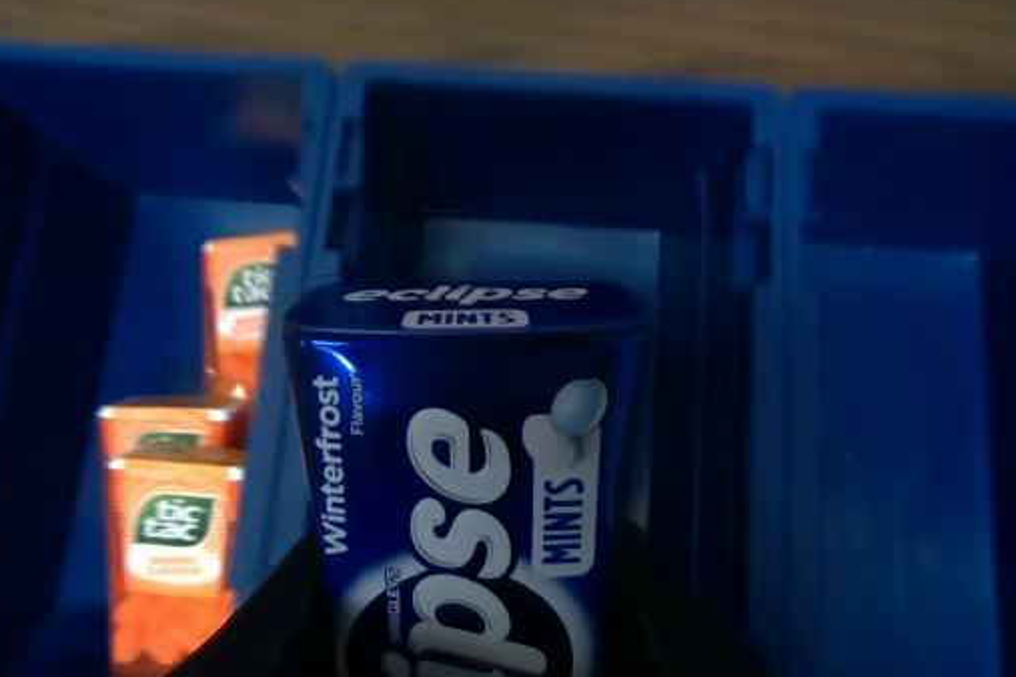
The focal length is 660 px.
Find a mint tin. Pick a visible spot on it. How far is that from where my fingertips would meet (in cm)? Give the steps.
Where the fingertips would meet: pixel (491, 524), depth ≈ 9.9 cm
Mint tin: pixel (461, 479), depth ≈ 6.2 cm
Forward = object depth - fingertip depth = 6.2 - 9.9 = -3.7 cm
Right of the fingertips ≈ -0.3 cm
Down from the fingertips ≈ -1.6 cm
Total distance = √(forward² + right² + down²) = √((-3.7)² + (-0.3)² + (-1.6)²) = 4.0 cm
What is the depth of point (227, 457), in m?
0.17
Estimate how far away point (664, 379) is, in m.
0.19
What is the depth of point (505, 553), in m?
0.07
